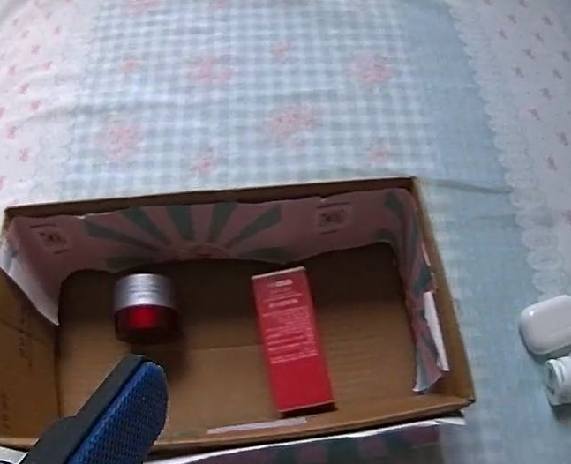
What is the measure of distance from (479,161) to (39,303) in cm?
39.8

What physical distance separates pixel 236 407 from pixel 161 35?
392 mm

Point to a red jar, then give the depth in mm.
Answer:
[144,309], 383 mm

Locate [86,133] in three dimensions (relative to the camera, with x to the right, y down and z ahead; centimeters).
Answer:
(-19.8, -9.2, 50.5)

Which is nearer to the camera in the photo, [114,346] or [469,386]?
[469,386]

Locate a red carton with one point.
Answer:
[292, 341]

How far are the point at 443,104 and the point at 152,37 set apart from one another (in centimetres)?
32.0

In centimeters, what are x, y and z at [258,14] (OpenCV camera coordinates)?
(-3.7, -23.7, 57.0)

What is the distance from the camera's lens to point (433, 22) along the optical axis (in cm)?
56.3

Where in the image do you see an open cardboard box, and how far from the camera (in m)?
(451, 366), 0.316 m

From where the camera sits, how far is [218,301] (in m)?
0.43

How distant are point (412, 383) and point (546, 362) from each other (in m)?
0.11

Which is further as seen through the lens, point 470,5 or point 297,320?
point 470,5

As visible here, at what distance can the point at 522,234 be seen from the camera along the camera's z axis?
0.45 metres

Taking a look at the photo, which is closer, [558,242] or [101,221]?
[101,221]

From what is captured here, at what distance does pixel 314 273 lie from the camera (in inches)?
17.17

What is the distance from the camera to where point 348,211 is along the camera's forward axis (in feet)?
1.30

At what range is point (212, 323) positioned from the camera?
42.2 centimetres

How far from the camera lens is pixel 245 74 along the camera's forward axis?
532mm

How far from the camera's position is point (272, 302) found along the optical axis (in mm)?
392
